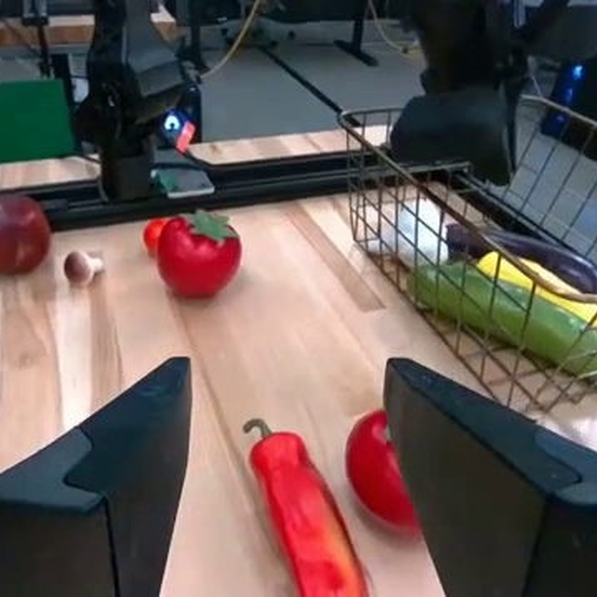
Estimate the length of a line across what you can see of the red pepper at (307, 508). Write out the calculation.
True size: about 3.2 cm
Edge pixels: (273, 521), (332, 499)
Apparent size = sqrt((332 - 273)^2 + (521 - 499)^2) = 63 px
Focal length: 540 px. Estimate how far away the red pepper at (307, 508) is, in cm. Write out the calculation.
Depth = focal length * true size / apparent size = 540 * 3.2 / 63 = 27.4 cm
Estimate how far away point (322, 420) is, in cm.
35.7
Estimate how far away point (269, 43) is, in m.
4.080
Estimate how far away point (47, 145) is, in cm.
127.5
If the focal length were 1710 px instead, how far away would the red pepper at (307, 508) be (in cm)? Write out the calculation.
Depth = focal length * true size / apparent size = 1710 * 3.2 / 63 = 86.9 cm
